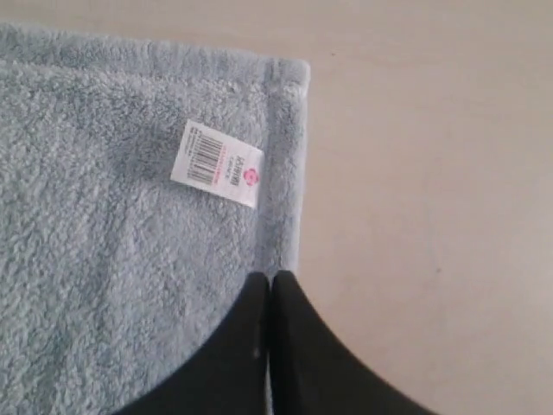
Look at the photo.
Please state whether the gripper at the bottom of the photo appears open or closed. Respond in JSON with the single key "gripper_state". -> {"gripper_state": "closed"}
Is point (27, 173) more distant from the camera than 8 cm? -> Yes.
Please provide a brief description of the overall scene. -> A fluffy grey-blue towel lies on a plain, pale beige surface, occupying the left side of the view. A white label with a barcode and a pink mark is on the towel near its upper corner. The dark fingers of a gripper extend into view from the bottom.
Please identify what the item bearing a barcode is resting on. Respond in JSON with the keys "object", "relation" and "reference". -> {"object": "white label with a barcode", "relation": "on", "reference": "grey-blue towel"}
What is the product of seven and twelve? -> The product of seven and twelve is eighty-four.
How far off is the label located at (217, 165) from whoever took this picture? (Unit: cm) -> 21.0 cm.
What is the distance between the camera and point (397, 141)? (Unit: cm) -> 24.4 cm.
